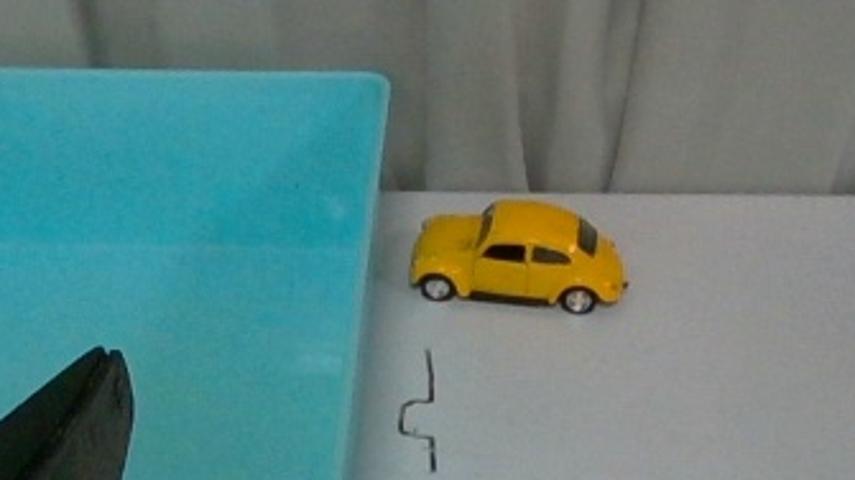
the toy located at x=539, y=254 L-R distance from jaws ... Right by 43 millimetres
forward distance from the jaw tips along the approach axis to the toy located at x=539, y=254 ... 318 millimetres
